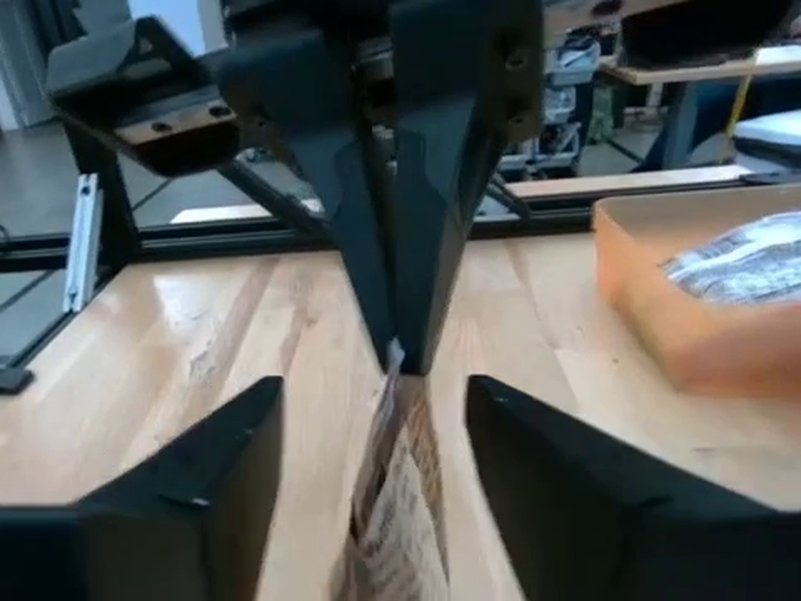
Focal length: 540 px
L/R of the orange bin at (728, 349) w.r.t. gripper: right
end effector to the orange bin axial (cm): 18
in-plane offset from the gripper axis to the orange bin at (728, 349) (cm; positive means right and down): (22, 8)
